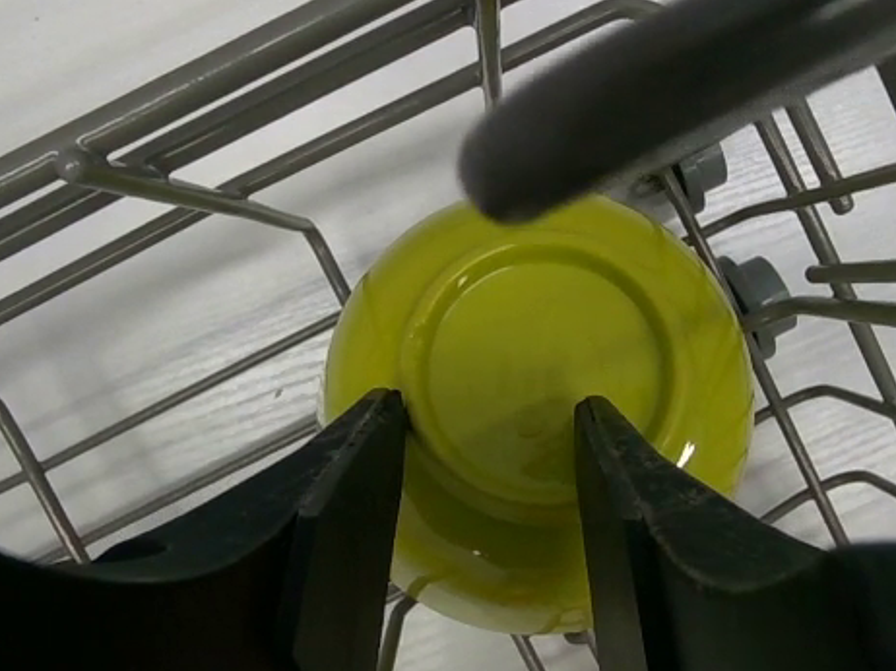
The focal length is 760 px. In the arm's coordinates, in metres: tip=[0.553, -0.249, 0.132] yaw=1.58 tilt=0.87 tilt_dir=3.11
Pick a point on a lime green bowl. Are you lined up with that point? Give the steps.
Lime green bowl: pixel (493, 324)
Spot straight below the gripper: (493, 399)
Error right in the picture: about 0.000 m
Error up in the picture: about 0.014 m
Picture right, in the arm's axes = (cos(yaw), sin(yaw)) = (cos(1.58), sin(1.58)) = (-0.009, 1.000)
Picture up, in the arm's axes = (-sin(yaw), cos(yaw)) = (-1.000, -0.009)
Move = error right * picture right + error up * picture up = 0.000 * (-0.009, 1.000) + 0.014 * (-1.000, -0.009) = (-0.014, 0.000) m
Goal = tip + move = (0.553, -0.249) + (-0.014, 0.000) = (0.539, -0.249) m
Distance to move = sqrt((-0.014)^2 + 0.000^2) = 0.014 m
Lined up (within 0.02 m)? 0.014 < 0.02, so yes
